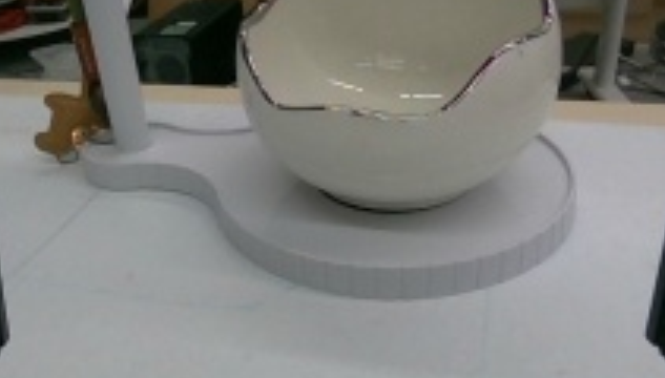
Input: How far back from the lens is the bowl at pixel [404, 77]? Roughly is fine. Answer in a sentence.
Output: Relative to the camera, the bowl at pixel [404, 77] sits at a depth of 14 inches.
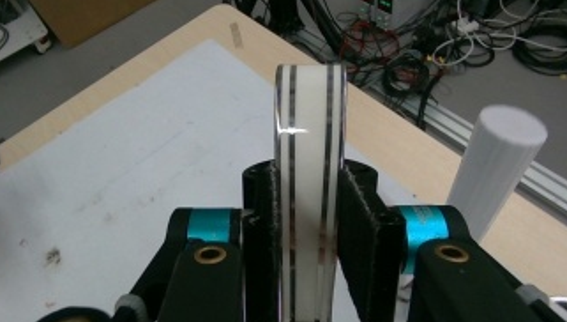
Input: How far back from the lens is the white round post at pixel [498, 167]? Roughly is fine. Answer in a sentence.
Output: Relative to the camera, the white round post at pixel [498, 167] sits at a depth of 5 inches.
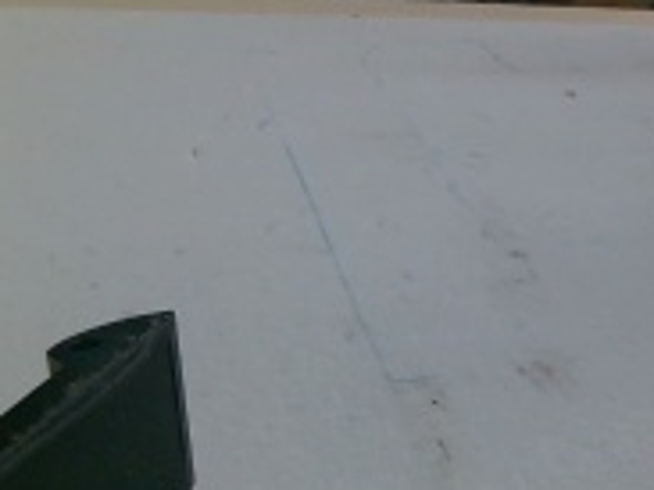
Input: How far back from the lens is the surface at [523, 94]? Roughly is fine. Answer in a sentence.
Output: Relative to the camera, the surface at [523, 94] sits at a depth of 14 inches.
